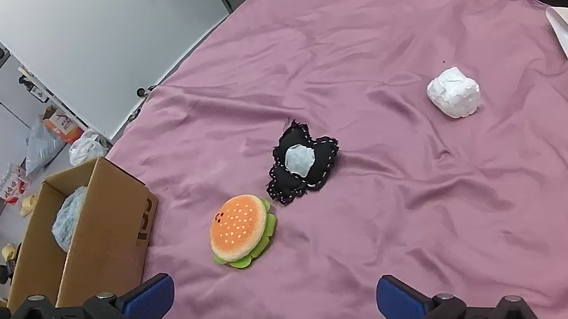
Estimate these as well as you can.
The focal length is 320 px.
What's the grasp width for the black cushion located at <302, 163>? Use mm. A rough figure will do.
53
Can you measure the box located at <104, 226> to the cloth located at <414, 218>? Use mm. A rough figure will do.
272
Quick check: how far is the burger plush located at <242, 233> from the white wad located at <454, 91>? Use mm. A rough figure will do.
213
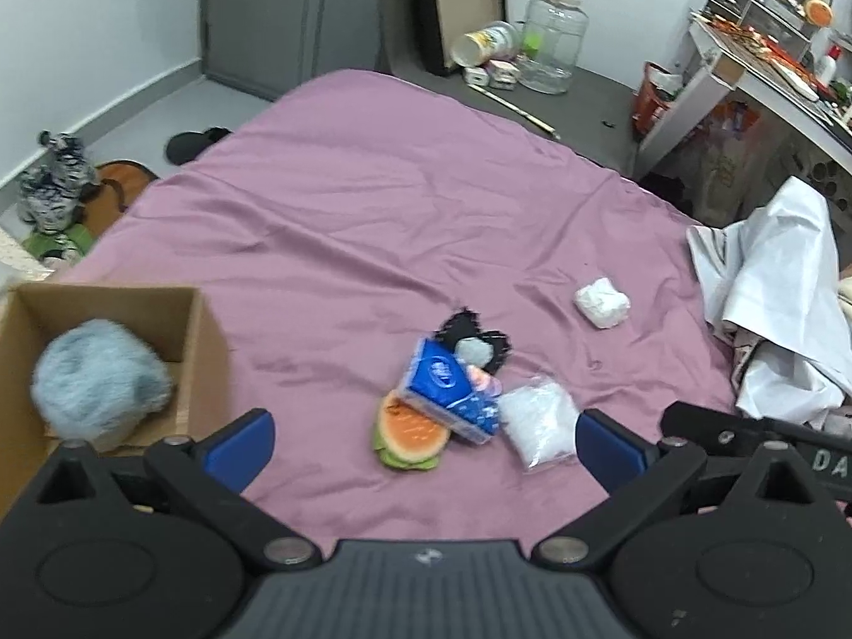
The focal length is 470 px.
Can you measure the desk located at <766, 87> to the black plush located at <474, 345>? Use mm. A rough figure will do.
508
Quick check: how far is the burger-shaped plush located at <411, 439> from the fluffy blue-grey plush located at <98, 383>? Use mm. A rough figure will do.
203
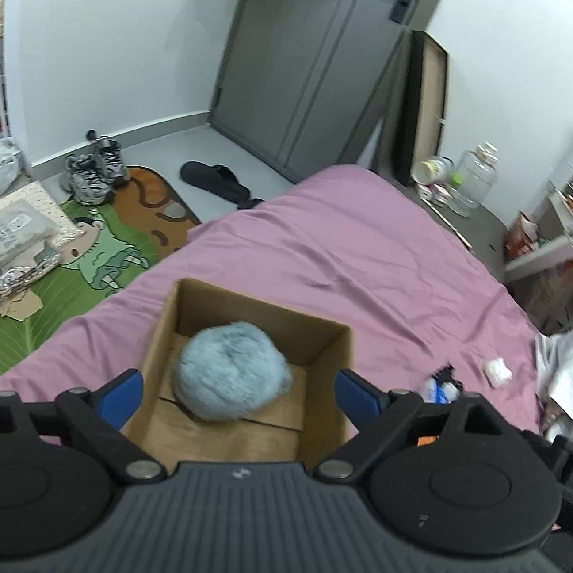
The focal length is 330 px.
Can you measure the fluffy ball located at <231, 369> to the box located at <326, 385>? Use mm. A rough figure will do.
89
